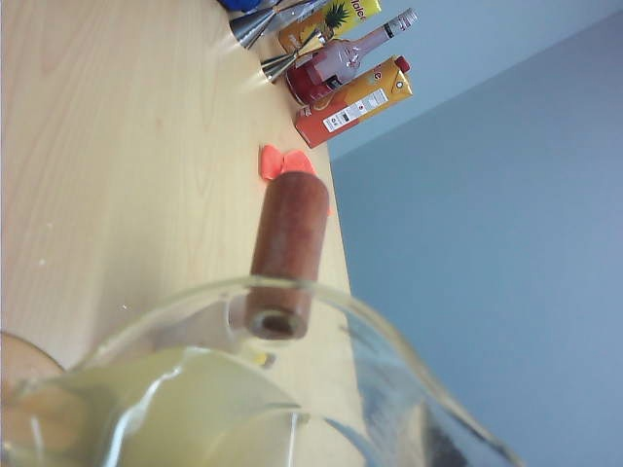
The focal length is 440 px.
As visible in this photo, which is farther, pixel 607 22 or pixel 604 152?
pixel 607 22

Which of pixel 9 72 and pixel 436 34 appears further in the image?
pixel 436 34

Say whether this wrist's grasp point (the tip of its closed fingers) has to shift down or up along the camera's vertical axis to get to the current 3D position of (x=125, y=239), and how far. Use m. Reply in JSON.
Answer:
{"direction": "up", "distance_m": 0.030}

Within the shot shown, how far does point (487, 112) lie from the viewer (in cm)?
221.1

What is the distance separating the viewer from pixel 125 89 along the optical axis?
48.9 centimetres

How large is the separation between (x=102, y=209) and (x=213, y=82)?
348 mm

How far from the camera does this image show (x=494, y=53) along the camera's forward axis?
2.190m

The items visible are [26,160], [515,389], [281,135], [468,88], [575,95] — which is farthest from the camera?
[468,88]

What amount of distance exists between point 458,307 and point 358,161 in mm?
1096

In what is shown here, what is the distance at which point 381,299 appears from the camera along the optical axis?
1.984 metres

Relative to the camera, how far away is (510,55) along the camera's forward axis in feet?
7.242

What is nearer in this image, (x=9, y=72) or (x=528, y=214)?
(x=9, y=72)

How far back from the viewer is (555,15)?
2045mm

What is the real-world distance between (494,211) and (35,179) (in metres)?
1.837

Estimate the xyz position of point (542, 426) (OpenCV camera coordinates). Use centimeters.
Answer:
(73.1, 63.1, 144.1)

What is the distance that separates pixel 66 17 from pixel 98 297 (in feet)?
0.988

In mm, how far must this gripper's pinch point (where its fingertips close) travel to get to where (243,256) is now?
470

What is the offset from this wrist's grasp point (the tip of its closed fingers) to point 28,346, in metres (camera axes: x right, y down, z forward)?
(-0.185, 0.040, 0.202)

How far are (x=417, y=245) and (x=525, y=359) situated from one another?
0.665 m

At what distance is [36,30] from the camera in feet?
1.353

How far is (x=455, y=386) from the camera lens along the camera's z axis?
1.638 meters

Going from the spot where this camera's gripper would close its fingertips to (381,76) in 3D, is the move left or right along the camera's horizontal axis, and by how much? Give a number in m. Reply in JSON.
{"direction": "right", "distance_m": 0.129}

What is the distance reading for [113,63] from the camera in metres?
0.490

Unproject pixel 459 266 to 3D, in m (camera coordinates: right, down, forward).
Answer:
(0.599, 0.142, 1.860)

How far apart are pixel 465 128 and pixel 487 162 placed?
0.888 feet

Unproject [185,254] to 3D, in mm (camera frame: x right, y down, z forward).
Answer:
(-139, 23, 467)

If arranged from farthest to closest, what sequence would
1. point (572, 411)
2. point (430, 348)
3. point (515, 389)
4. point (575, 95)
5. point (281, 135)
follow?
point (575, 95)
point (430, 348)
point (515, 389)
point (572, 411)
point (281, 135)
